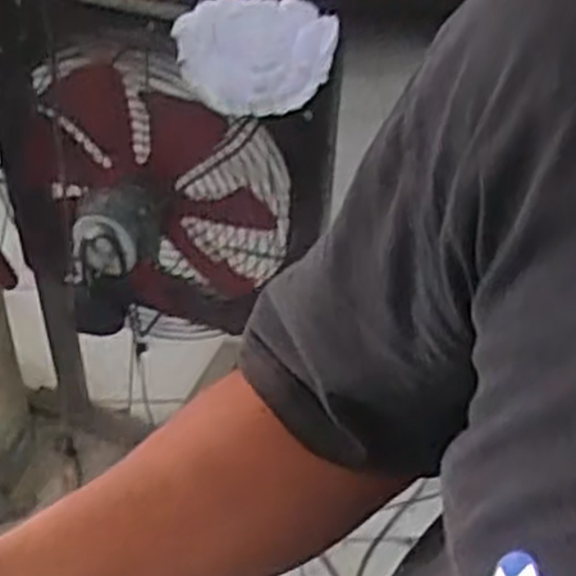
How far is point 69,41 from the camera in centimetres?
116.1

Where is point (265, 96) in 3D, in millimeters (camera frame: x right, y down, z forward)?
(-27, -215, 1098)

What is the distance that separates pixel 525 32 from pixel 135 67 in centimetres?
97.5

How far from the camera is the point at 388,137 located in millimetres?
339

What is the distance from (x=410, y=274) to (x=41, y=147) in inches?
48.54

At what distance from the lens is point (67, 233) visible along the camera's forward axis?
4.391 ft

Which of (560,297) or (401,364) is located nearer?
(560,297)

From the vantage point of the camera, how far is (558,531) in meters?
0.262

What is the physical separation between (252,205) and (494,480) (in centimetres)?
97.1

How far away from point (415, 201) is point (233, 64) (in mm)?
815

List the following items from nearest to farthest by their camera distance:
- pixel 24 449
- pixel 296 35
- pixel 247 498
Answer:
1. pixel 247 498
2. pixel 296 35
3. pixel 24 449

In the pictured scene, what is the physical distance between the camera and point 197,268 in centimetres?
140.3

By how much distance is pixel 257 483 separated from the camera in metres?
0.419

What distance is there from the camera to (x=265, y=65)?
1.097 metres

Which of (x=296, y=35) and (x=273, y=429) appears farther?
(x=296, y=35)

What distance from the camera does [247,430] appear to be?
428 millimetres

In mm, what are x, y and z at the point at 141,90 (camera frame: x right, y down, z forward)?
(-186, -248, 1212)

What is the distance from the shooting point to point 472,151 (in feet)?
0.945

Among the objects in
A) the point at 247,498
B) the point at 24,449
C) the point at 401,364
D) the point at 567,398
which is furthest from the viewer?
the point at 24,449

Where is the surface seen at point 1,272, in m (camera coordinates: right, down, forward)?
(-0.435, -0.025, 1.423)

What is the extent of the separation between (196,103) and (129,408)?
0.841 m

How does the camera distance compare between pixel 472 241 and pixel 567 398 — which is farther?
pixel 472 241

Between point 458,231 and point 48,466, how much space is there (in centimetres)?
162.9
